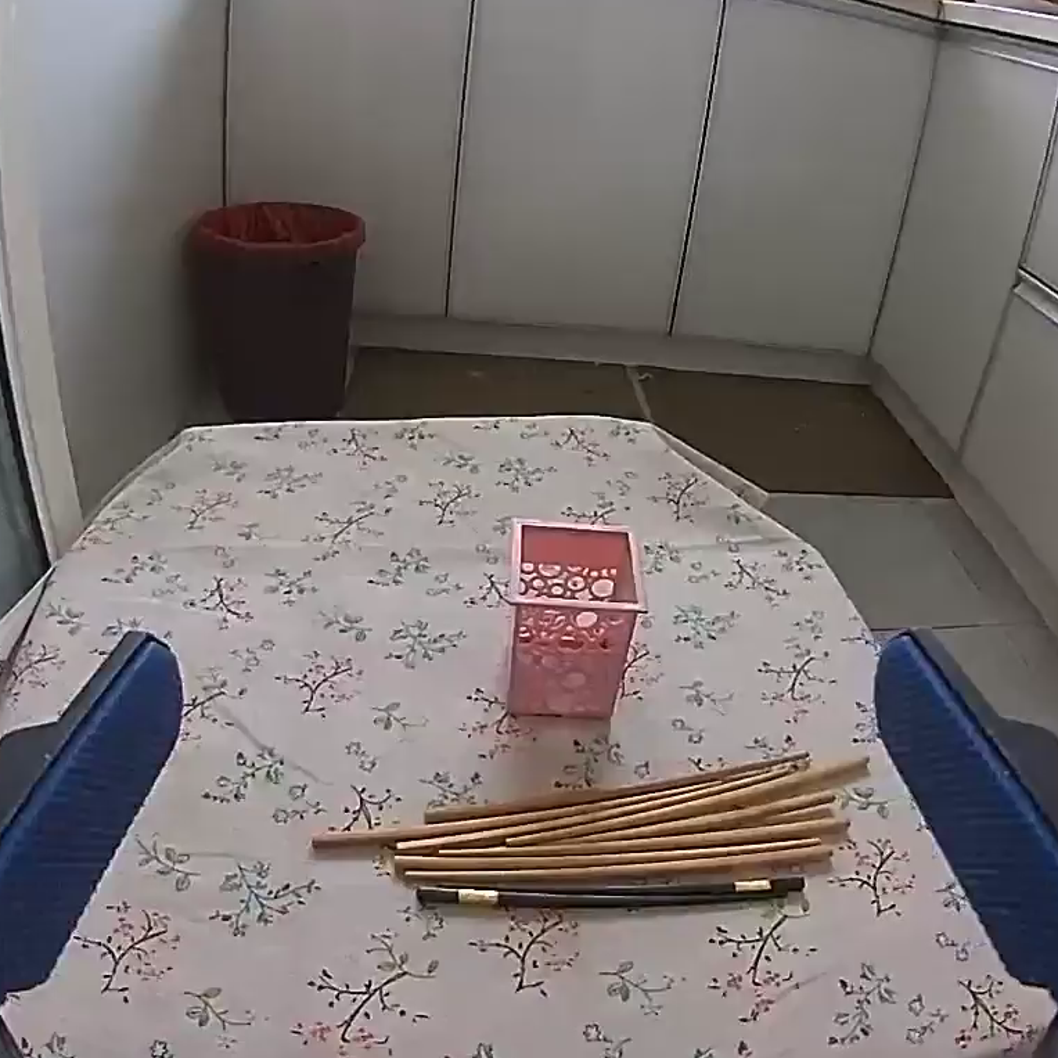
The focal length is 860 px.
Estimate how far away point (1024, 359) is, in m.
1.073
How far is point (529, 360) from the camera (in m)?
1.572
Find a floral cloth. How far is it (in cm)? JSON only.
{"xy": [252, 1007], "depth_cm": 31.2}
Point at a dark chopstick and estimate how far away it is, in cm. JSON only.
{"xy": [791, 881], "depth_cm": 40.3}
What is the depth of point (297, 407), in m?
1.285
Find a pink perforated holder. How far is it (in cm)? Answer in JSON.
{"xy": [551, 662], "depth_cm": 48.8}
